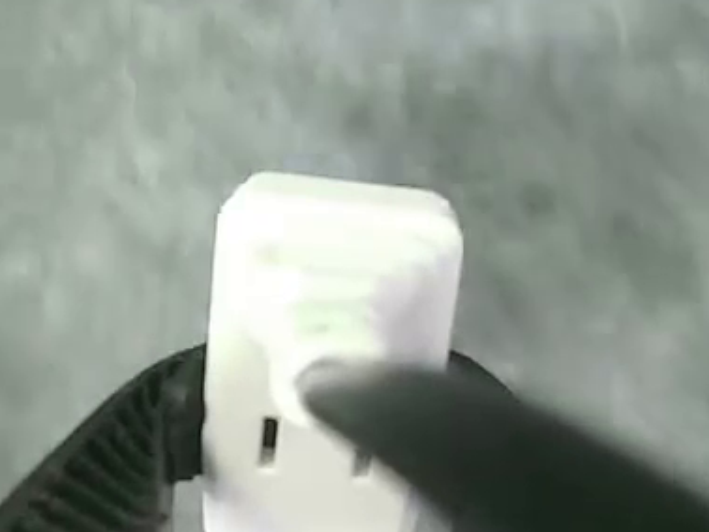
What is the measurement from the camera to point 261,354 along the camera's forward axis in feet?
0.45

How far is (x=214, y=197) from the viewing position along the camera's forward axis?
15.0 cm

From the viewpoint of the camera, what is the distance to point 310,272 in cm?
13.2

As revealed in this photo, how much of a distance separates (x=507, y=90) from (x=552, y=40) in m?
0.01

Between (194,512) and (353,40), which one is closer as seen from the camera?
(353,40)

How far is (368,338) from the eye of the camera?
133 mm

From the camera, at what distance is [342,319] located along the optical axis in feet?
0.43

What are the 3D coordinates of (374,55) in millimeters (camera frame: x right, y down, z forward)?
(3, -35, 140)

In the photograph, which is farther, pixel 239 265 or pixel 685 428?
pixel 685 428

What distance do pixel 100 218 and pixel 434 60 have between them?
0.214 feet

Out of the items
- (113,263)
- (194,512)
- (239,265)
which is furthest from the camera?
(194,512)

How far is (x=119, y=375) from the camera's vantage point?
6.47 inches

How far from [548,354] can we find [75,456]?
8.6 centimetres

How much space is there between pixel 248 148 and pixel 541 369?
0.227 ft

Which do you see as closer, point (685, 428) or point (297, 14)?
point (297, 14)

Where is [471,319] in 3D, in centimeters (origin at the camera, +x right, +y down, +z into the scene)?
(2.2, 1.0, 15.8)

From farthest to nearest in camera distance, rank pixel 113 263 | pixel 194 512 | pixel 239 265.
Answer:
1. pixel 194 512
2. pixel 113 263
3. pixel 239 265

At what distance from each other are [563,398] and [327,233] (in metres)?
0.06

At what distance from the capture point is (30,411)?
0.17 metres

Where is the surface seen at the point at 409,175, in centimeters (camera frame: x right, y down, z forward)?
(1.0, -1.6, 14.8)

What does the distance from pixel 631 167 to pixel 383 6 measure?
0.05m

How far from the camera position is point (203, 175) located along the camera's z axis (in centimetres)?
14.8

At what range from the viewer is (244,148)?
0.15 metres
